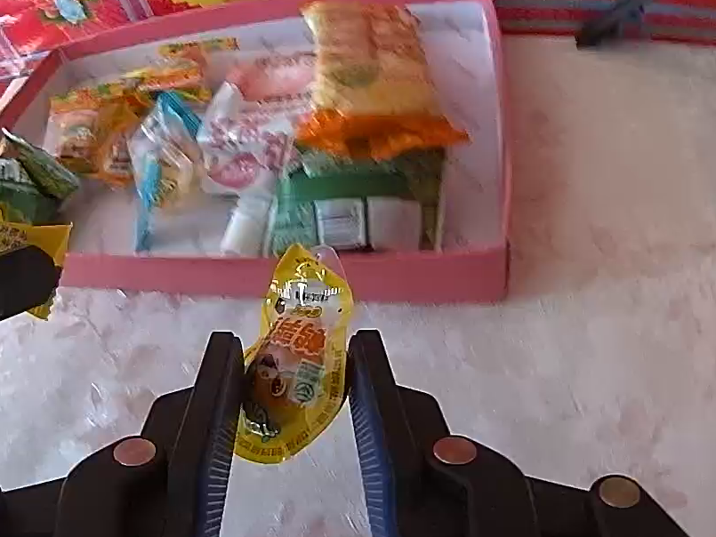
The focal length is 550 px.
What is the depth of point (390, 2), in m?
0.268
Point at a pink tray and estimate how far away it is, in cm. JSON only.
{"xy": [467, 274], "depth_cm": 15.7}
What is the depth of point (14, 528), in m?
0.061
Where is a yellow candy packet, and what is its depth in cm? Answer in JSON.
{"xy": [294, 394], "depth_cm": 10.6}
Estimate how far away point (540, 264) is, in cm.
17.4
